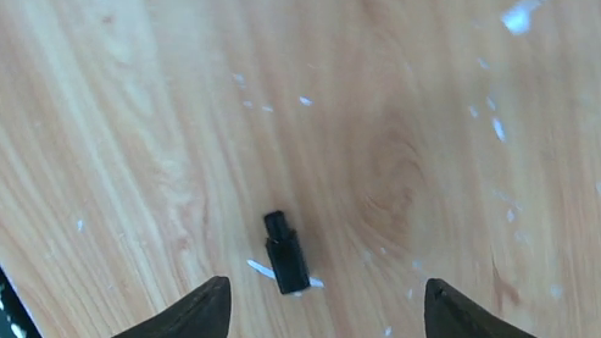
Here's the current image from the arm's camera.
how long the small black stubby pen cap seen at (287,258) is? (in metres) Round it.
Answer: About 0.03 metres.
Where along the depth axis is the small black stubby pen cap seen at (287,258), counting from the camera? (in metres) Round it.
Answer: About 0.19 metres.
